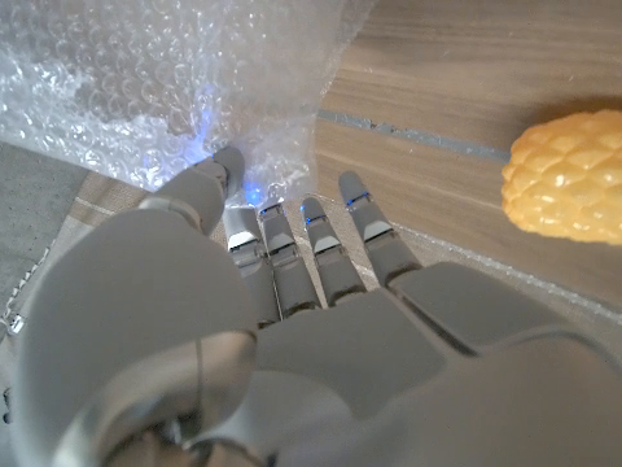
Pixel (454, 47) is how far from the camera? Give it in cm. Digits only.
24.1
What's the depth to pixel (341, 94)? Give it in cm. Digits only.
33.4
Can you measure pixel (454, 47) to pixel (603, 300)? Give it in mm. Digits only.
470
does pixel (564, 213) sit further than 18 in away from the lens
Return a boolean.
False
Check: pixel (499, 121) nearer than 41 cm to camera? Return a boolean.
True
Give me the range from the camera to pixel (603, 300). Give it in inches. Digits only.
19.6
